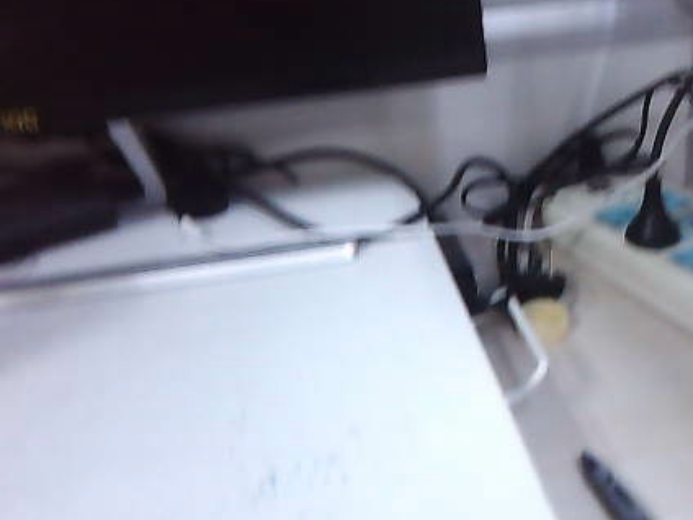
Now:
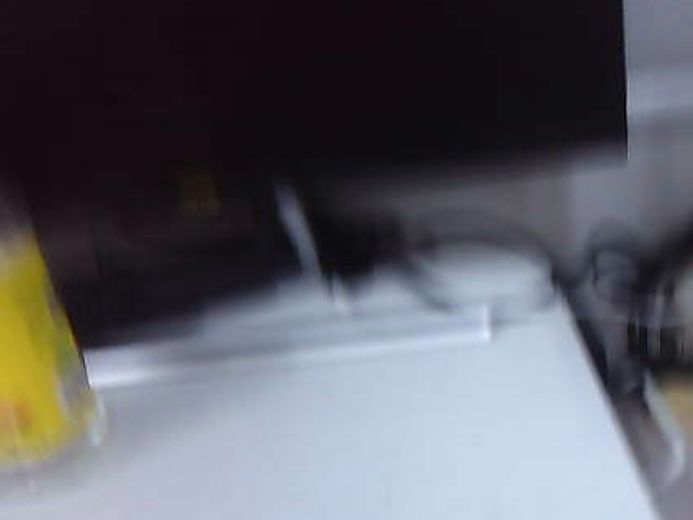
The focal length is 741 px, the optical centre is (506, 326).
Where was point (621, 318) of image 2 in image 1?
[491, 234]
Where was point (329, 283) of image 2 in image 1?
[177, 212]
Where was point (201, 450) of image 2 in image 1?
[37, 385]
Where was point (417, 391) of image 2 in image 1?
[275, 314]
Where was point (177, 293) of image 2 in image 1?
[4, 225]
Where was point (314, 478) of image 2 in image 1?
[163, 404]
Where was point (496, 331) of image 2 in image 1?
[359, 251]
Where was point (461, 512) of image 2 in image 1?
[320, 426]
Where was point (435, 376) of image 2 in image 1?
[295, 299]
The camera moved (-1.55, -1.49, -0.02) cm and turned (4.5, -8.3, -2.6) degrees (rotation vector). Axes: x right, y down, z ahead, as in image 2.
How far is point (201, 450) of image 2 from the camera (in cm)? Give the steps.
Same point in image 1: (37, 385)
Lens distortion: small
Corrected for the turn = (37, 385) rotated by (-4.5, 8.3, 2.6) degrees = (169, 420)
Shift in x = 169 - 201 = -32 px
Pixels from centre = 169 - 506 = -337 px
Depth = (focal length * move right - pixels from centre * move ahead) / shift = (741 * (-1.55) - (-337) * (-0.02)) / (-32) = (-1148.55 - 6.74) / (-32) = -1155.29 / (-32) = 36.1 cm
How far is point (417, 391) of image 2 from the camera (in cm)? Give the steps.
Same point in image 1: (275, 314)
Lens distortion: small
Corrected for the turn = (275, 314) rotated by (-4.5, 8.3, 2.6) degrees = (388, 364)
Shift in x = 388 - 417 = -29 px
Pixels from centre = 388 - 506 = -118 px
Depth = (focal length * move right - pixels from centre * move ahead) / shift = (741 * (-1.55) - (-118) * (-0.02)) / (-29) = (-1148.55 - 2.36) / (-29) = -1150.91 / (-29) = 39.7 cm
